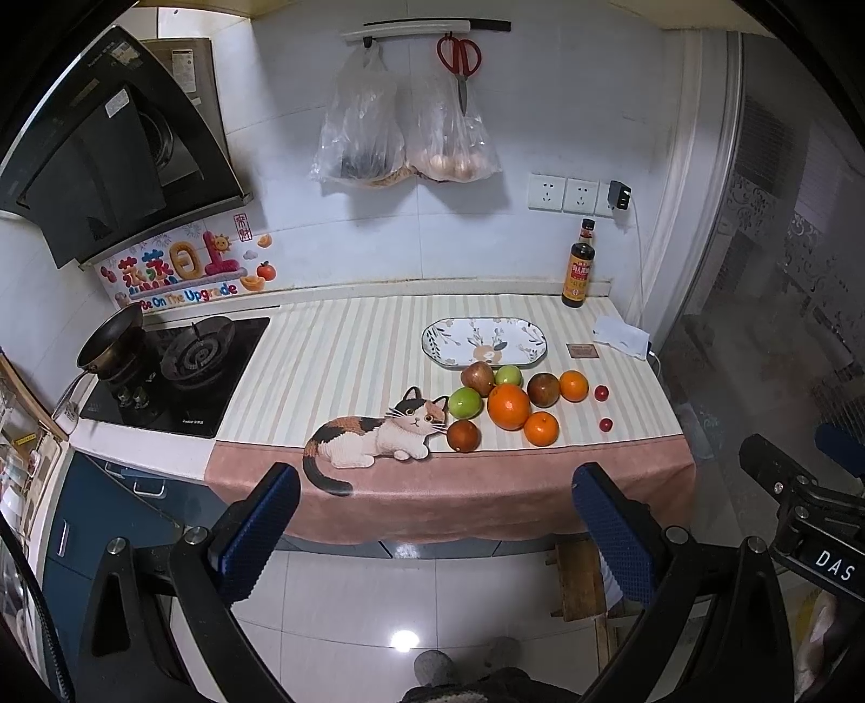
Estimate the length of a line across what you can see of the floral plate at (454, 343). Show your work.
True span ≈ 27.6 cm
Edge pixels: (421, 343), (546, 341)
Apparent span = √((546 − 421)² + (343 − 341)²) = 125 px
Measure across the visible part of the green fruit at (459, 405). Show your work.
True span ≈ 6.3 cm
Edge pixels: (448, 411), (480, 396)
Apparent span = √((480 − 448)² + (411 − 396)²) = 35 px
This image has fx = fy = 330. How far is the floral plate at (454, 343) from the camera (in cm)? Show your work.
Distance = focal length × true span / apparent span = 330 × 27.6 / 125 = 72.9 cm
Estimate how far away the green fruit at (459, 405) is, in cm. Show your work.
Distance = focal length × true span / apparent span = 330 × 6.3 / 35 = 59.4 cm
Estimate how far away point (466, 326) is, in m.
0.765
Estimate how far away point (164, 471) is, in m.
0.514
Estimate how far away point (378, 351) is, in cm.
73.2
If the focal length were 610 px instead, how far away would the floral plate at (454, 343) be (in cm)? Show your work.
Distance = focal length × true span / apparent span = 610 × 27.6 / 125 = 134.7 cm
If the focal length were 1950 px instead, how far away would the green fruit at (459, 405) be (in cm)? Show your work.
Distance = focal length × true span / apparent span = 1950 × 6.3 / 35 = 351.0 cm
